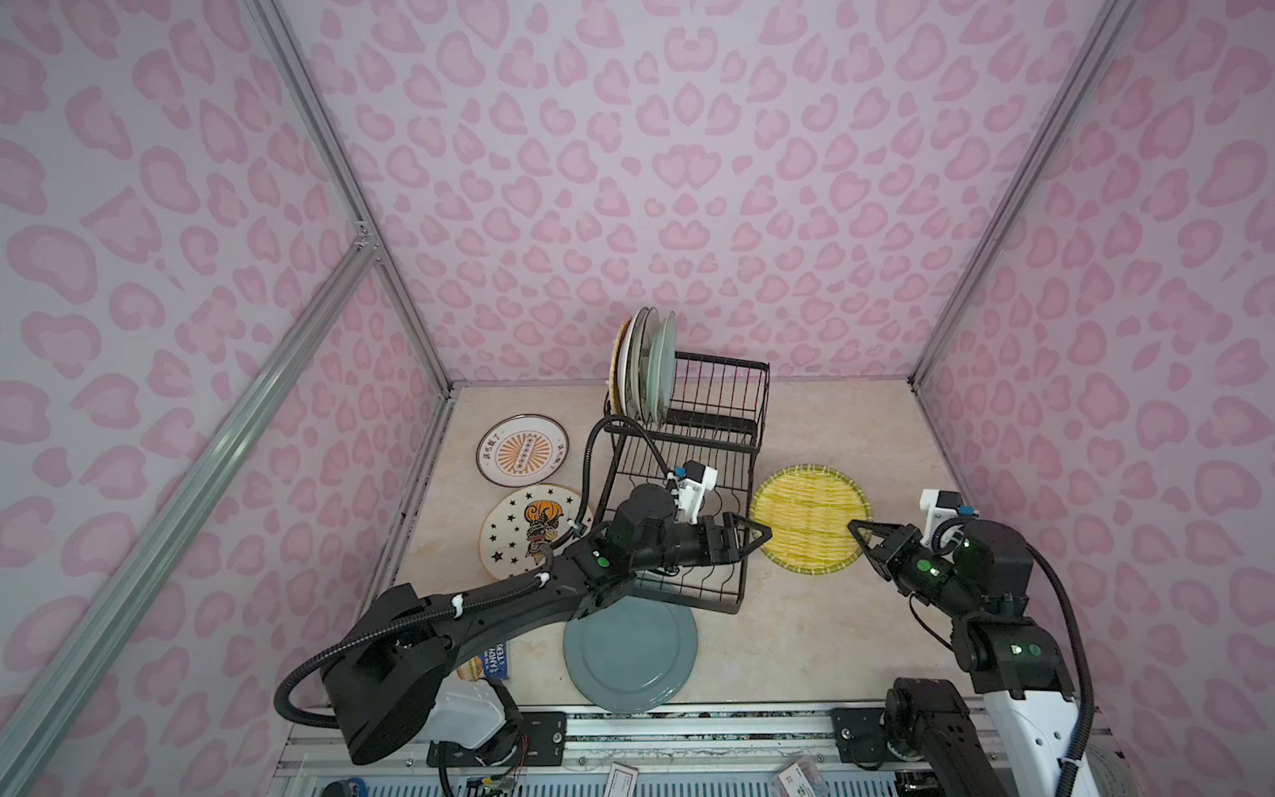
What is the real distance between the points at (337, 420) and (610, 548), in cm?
58.9
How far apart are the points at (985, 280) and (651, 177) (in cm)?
70.3
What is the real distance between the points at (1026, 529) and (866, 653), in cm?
40.5
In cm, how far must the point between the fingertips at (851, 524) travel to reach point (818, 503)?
5.9
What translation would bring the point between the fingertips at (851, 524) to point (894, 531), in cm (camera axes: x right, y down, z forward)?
3.2, -0.3, -6.5
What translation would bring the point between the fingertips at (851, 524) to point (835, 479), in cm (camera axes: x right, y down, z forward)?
-1.0, -6.1, 4.0
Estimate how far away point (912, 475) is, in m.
1.059
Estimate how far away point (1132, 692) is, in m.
0.724
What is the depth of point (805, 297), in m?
1.092
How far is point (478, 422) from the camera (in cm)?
115.4
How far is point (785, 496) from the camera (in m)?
0.787
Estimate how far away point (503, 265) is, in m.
1.021
